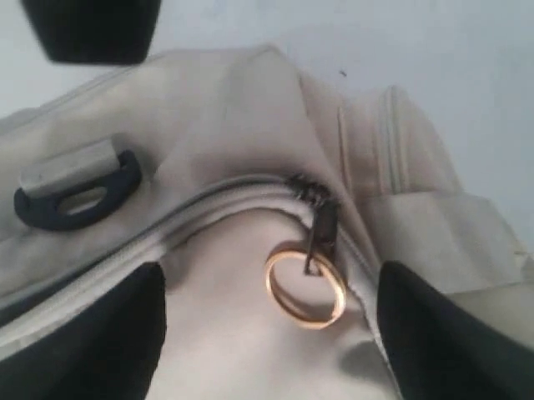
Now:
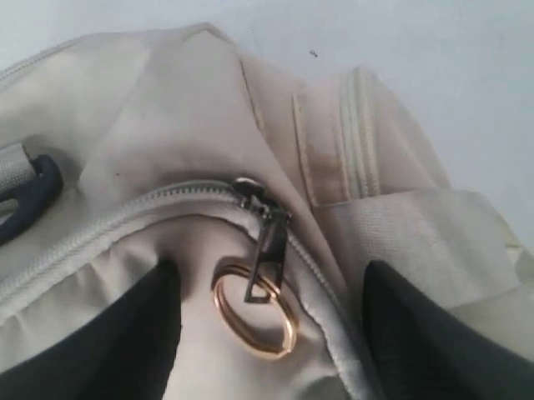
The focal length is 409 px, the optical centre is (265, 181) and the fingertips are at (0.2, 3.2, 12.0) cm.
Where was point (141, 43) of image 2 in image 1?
[219, 60]
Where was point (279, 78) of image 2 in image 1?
[327, 94]
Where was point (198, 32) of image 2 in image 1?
[265, 52]
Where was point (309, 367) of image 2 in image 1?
[351, 333]
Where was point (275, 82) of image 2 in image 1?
[324, 96]
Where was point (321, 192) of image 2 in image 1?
[360, 188]
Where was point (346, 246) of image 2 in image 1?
[380, 235]
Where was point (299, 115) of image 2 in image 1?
[343, 124]
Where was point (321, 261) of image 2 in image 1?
[362, 244]
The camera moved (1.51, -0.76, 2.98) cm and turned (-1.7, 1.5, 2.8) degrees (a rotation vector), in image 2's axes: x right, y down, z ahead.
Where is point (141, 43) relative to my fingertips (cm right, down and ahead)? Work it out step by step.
In image 1: (219, 60)
Lens distortion: small
With the camera's turn undone = (219, 60) rotated by (1.7, -1.5, -2.8) degrees = (201, 49)
Shift in x = 201 − 141 = 60 px
Pixels from centre = 201 − 265 = -64 px
Depth = (focal length × move right − pixels from centre × move ahead) / shift = (409 × 1.51 − (-64) × 2.98) / 60 = (617.59 − (-190.72)) / 60 = 808.31 / 60 = 13.5 cm
Right of the camera = (x − centre x) × depth / focal length = (141 − 265) × 13.5 / 409 = -4.1 cm
Down from the camera = (y − centre y) × depth / focal length = (43 − 181) × 13.5 / 409 = -4.6 cm
From the fingertips = (right, down, depth) − fingertips = (-4.1, -4.6, 13.5) − (0.2, 3.2, 12.0) = (-4.3, -7.8, 1.5) cm
Between the fingers? no
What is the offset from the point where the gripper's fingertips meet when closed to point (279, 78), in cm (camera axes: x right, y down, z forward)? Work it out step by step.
In image 1: (327, 94)
Lens distortion: small
With the camera's turn undone = (327, 94) rotated by (1.7, -1.5, -2.8) degrees = (312, 79)
Shift in x = 312 − 279 = 33 px
Pixels from centre = 312 − 265 = 47 px
Depth = (focal length × move right − pixels from centre × move ahead) / shift = (409 × 1.51 − 47 × 2.98) / 33 = (617.59 − 140.06) / 33 = 477.53 / 33 = 14.5 cm
Right of the camera = (x − centre x) × depth / focal length = (279 − 265) × 14.5 / 409 = 0.5 cm
Down from the camera = (y − centre y) × depth / focal length = (78 − 181) × 14.5 / 409 = -3.7 cm
From the fingertips = (right, down, depth) − fingertips = (0.5, -3.7, 14.5) − (0.2, 3.2, 12.0) = (0.3, -6.9, 2.5) cm
Between the fingers? no
